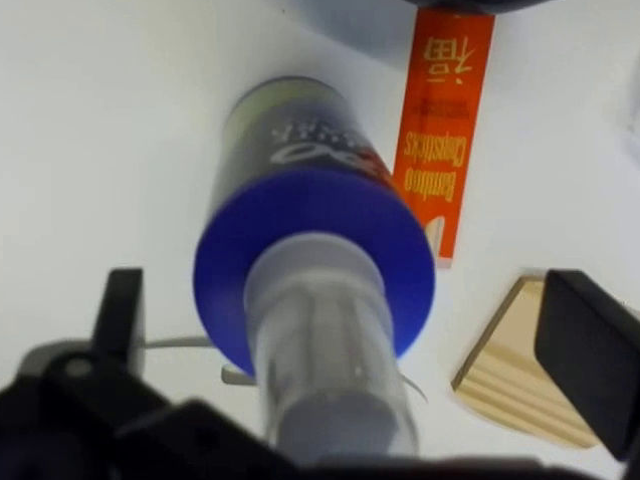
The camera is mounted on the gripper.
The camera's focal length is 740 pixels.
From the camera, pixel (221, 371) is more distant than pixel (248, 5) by 54 mm.
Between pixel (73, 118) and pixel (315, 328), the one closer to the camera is pixel (315, 328).
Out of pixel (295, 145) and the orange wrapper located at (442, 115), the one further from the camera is the orange wrapper located at (442, 115).
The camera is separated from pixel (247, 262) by 178 mm.
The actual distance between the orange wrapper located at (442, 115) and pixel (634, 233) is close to 92 mm.
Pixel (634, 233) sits 317 mm from the camera.
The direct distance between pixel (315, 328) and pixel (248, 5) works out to 164 mm.
